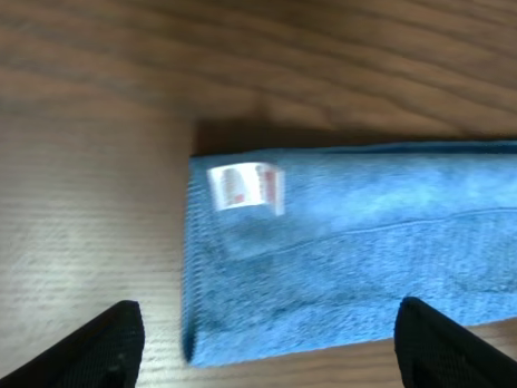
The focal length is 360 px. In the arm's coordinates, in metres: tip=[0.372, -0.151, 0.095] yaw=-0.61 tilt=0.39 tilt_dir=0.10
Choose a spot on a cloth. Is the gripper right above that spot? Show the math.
Cloth: at (458, 224)
Spot straight below the gripper: (208, 223)
Error right in the picture ≈ 0.164 m
Error up in the picture ≈ -0.016 m
Picture right, in the arm's axes = (cos(yaw), sin(yaw)) = (cos(-0.61), sin(-0.61)) = (0.820, -0.573)
Picture up, in the arm's axes = (-sin(yaw), cos(yaw)) = (0.573, 0.820)
Move = error right × picture right + error up × picture up = 0.164 × (0.820, -0.573) + (-0.016) × (0.573, 0.820) = (0.125, -0.107) m
New position = tip + move = (0.372, -0.151) + (0.125, -0.107) = (0.497, -0.258) m
Distance to move = √(0.125² + (-0.107)²) = 0.165 m
Lined up (within 0.02 m)? 0.165 ≥ 0.02, so no
